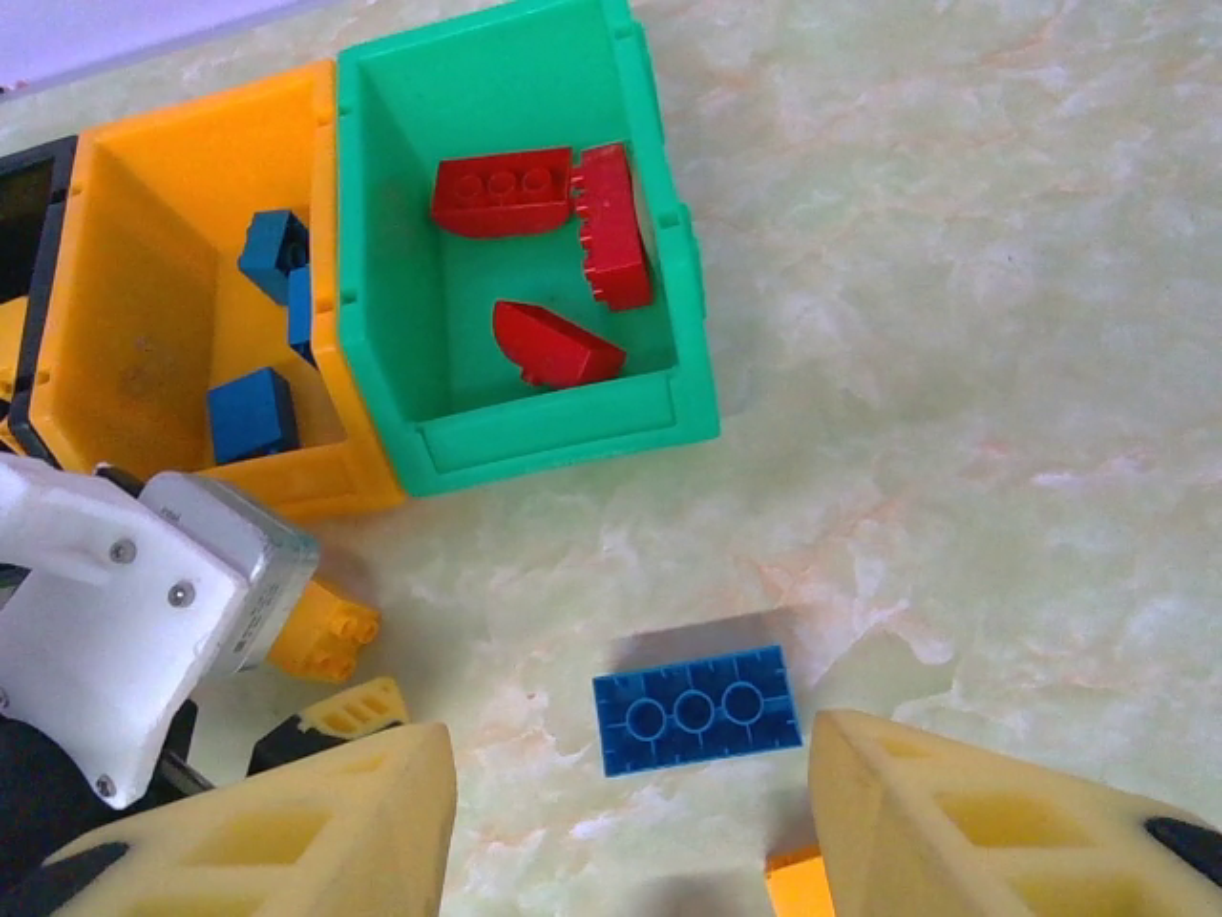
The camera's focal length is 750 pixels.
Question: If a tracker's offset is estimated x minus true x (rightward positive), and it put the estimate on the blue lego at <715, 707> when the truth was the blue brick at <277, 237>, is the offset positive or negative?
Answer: Positive.

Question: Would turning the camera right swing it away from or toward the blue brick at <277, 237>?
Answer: Away from.

